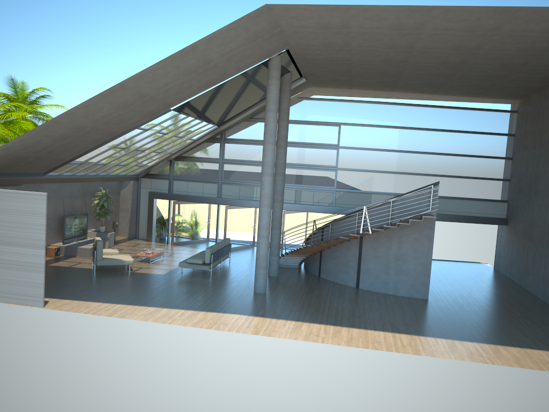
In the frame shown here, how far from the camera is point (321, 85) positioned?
18.9 meters

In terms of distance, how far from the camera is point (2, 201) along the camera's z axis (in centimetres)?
1140

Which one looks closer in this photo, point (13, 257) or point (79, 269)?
point (13, 257)

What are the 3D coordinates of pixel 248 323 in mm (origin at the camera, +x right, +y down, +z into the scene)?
(-615, 2784, 11246)

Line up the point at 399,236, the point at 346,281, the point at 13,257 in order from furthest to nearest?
the point at 346,281 > the point at 399,236 > the point at 13,257

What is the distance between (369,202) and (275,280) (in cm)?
624

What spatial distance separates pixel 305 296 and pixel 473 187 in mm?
10057

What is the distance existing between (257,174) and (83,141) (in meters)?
8.24

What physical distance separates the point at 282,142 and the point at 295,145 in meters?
3.95

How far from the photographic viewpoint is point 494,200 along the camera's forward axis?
19.8 metres

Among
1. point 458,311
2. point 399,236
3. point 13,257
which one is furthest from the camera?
point 399,236

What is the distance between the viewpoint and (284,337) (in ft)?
34.5

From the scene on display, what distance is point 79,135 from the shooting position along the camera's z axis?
12956 mm

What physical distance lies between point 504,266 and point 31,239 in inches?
687

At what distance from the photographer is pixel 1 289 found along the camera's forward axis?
37.9 ft

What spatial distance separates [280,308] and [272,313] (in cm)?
51

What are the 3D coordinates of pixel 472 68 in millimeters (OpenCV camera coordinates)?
(6052, -4184, 14524)

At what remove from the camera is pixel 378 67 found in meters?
15.1

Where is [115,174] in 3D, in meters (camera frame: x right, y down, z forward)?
(-6.48, -1.27, 19.32)

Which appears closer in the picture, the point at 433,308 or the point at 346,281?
the point at 433,308

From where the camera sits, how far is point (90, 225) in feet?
66.2

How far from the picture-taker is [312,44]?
1298 centimetres
